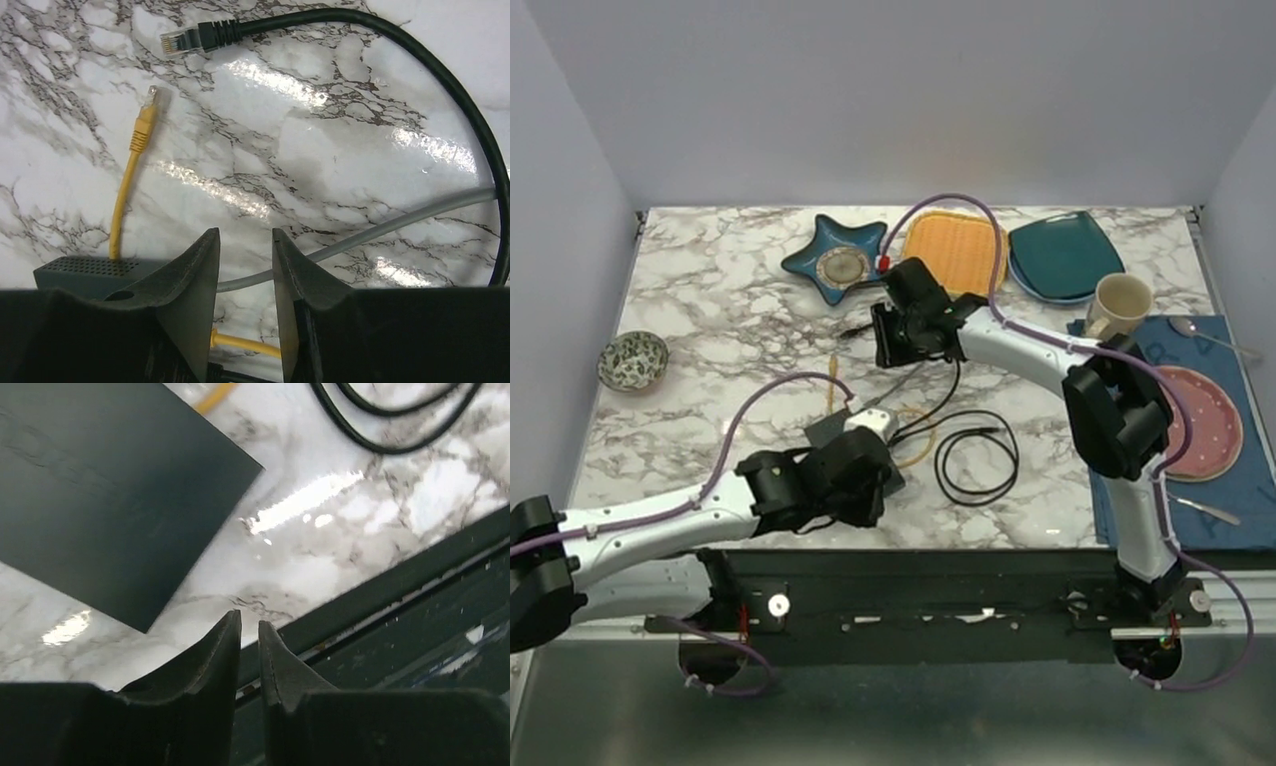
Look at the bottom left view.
the white marble table near (329,534) distance from lens: 0.21 meters.
3D dist the flat matte black rectangular switch near (85,480) to the white marble table near (329,534): 0.13 meters.
the flat matte black rectangular switch near (85,480) z distance from camera: 0.15 meters.
